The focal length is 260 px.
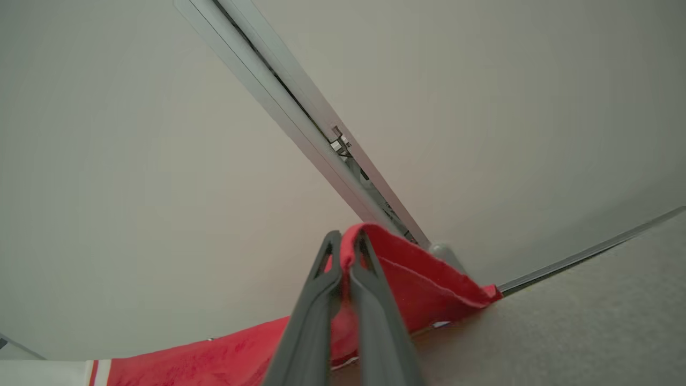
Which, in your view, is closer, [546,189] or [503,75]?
[503,75]

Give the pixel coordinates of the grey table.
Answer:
(589, 310)

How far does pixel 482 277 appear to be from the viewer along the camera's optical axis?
0.430 metres

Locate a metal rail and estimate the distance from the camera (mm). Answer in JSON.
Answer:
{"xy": [300, 113], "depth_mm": 331}

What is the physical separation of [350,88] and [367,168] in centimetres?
10.6

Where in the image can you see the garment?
(429, 292)

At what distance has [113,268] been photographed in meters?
0.481

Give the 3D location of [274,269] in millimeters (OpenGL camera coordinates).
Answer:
(-117, -134, -450)

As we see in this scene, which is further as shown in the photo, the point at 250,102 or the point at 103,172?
the point at 103,172

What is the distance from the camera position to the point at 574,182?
1.101ft

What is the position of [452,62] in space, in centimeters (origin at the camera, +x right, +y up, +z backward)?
(12.0, 14.2, -28.9)

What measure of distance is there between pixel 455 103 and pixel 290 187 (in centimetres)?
23.8

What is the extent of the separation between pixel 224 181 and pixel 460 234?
357 mm

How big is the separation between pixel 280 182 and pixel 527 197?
34.0cm

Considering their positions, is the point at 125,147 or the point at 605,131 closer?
the point at 605,131

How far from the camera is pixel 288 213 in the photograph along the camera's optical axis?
0.397 meters

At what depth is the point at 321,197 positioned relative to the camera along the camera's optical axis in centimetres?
38.0

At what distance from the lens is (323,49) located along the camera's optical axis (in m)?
0.296

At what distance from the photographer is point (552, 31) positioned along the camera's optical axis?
0.264m

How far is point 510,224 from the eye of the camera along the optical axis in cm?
37.7
